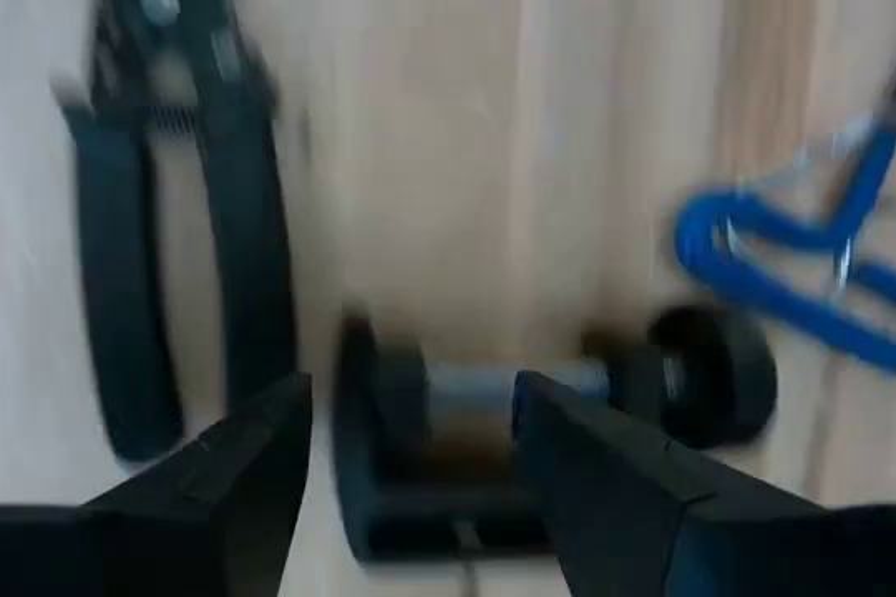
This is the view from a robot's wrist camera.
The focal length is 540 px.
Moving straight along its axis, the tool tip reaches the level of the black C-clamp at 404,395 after 13 mm.
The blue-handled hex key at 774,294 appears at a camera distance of 155 mm.
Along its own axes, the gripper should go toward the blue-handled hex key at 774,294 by 107 mm to the right and 5 mm up.
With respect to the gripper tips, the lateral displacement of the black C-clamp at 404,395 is 3 mm to the left.
